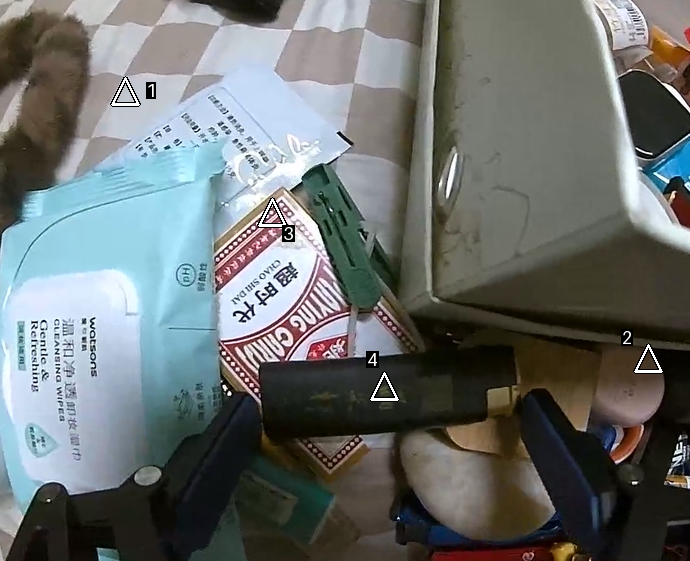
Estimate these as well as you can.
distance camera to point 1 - 145 mm
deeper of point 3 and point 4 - point 3
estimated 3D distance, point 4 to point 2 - 99 mm
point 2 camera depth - 108 mm
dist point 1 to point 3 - 104 mm
